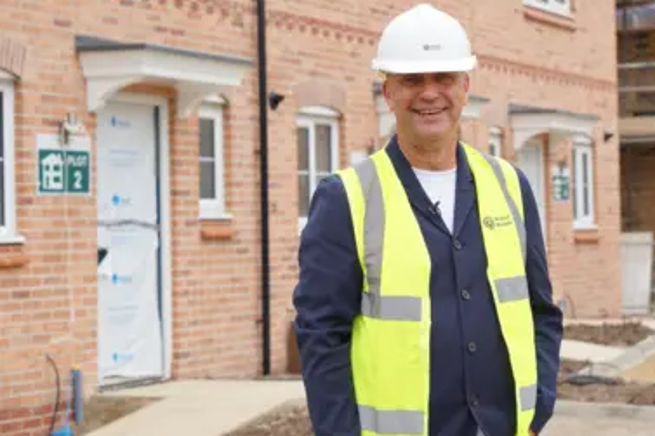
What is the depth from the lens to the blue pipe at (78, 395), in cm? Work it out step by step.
Opposite edges: (76, 368), (78, 423)
Real size across the view ~ 38.8 cm
Size in pixels = sqrt((78 - 76)**2 + (423 - 368)**2) = 55 px
Focal length ~ 1520 px
Distance from the camera = focal length * real size / size in pixels = 1520 * 38.8 / 55 = 1072.3 cm
